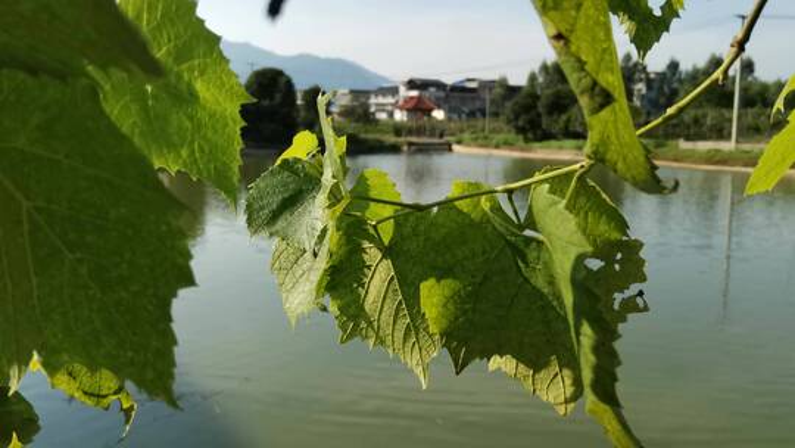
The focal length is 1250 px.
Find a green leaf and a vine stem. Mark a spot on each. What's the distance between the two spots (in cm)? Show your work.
Green leaf: pixel (495, 301), depth ≈ 70.1 cm
Vine stem: pixel (474, 193), depth ≈ 70.0 cm
Difference across the image ≈ 6.1 cm
Depth difference = 70.1 − 70.0 = 0.1 cm
Total distance = √(difference across the image² + depth difference²) = √(6.1² + 0.1²) = 6.1 cm
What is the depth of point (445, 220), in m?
0.702
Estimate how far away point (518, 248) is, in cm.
70.0
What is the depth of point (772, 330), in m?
1.008
